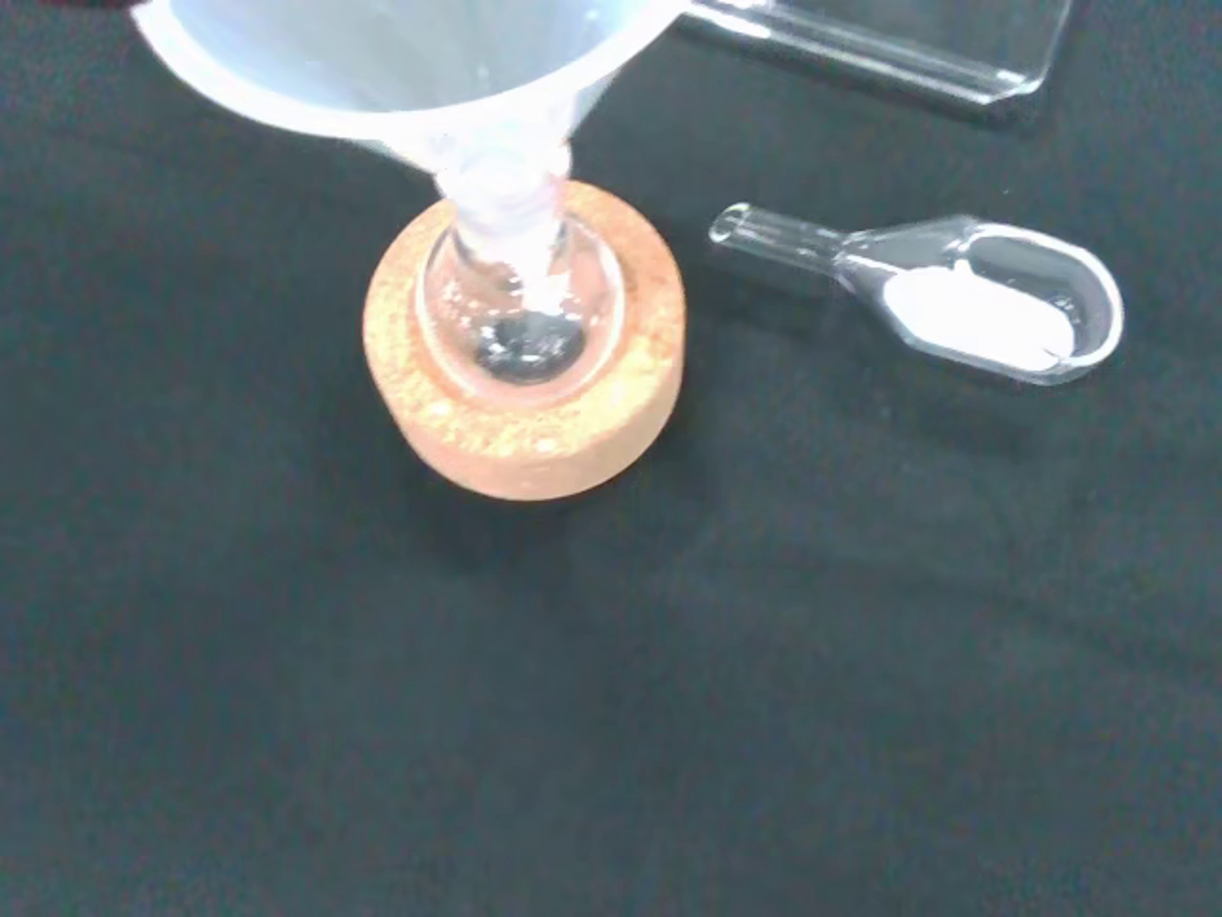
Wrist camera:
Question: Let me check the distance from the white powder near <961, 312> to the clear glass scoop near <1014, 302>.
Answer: 1.4 centimeters

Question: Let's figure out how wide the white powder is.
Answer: 2.0 centimeters

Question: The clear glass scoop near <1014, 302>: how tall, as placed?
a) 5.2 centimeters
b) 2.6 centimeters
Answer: b

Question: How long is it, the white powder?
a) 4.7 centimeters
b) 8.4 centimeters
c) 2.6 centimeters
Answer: a

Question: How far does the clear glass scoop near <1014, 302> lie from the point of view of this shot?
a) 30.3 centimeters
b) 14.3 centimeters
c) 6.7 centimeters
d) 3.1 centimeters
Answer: a

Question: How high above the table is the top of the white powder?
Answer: 1.5 centimeters

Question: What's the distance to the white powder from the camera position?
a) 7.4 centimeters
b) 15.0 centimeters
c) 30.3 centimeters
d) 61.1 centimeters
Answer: c

